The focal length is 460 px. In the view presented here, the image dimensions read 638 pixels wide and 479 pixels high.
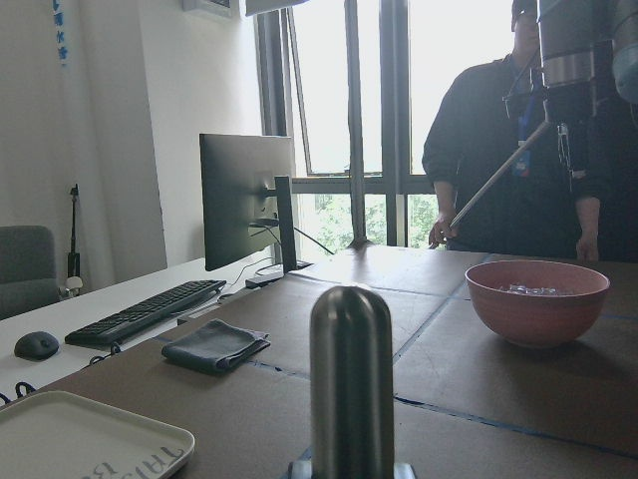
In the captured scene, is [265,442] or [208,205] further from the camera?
[208,205]

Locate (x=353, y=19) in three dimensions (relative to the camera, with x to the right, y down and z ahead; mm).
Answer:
(97, -639, 1330)

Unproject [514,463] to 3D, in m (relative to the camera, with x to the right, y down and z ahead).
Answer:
(0.185, 0.209, 0.437)

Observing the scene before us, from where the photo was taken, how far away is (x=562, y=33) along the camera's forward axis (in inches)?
27.30

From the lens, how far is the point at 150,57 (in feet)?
7.412

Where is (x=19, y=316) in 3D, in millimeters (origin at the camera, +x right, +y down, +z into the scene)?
(-808, 201, 1244)

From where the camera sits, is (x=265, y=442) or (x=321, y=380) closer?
(x=321, y=380)

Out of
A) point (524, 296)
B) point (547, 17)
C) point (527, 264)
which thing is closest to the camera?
point (524, 296)

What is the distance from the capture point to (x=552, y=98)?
730mm

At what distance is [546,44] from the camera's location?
0.716 meters

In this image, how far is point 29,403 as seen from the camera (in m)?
0.579

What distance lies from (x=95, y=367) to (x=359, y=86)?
104.3 centimetres

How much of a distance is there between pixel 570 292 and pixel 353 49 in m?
0.931

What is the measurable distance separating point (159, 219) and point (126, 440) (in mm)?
2018

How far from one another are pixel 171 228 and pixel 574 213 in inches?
73.86

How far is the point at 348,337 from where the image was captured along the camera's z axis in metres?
0.106

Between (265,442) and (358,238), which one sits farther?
(358,238)

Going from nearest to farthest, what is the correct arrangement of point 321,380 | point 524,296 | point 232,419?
1. point 321,380
2. point 232,419
3. point 524,296

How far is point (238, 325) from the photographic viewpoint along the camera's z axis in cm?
82.4

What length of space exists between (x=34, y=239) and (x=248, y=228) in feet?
4.465

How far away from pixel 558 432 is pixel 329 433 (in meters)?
0.474

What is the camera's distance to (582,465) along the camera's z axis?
0.428 metres

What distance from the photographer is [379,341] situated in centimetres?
10.8
